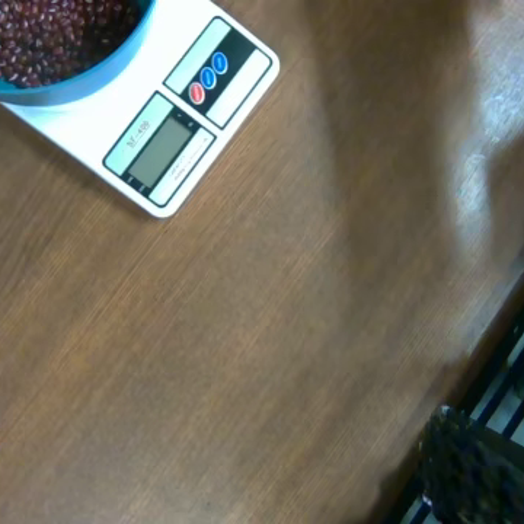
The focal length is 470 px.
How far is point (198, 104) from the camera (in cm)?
34.7
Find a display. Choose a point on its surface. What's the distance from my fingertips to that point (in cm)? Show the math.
Where the fingertips would meet: at (207, 430), depth: about 9.5 cm
Display: at (173, 133), depth: about 34.4 cm
Forward = object depth - fingertip depth = 34.4 - 9.5 = 24.9 cm
Right of the fingertips: about -2.7 cm
Down from the fingertips: about -12.8 cm
Total distance = sqrt(forward^2 + right^2 + down^2) = sqrt(24.9^2 + (-2.7)^2 + (-12.8)^2) = 28.1 cm
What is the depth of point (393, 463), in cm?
35.1
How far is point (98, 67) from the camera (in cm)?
26.0
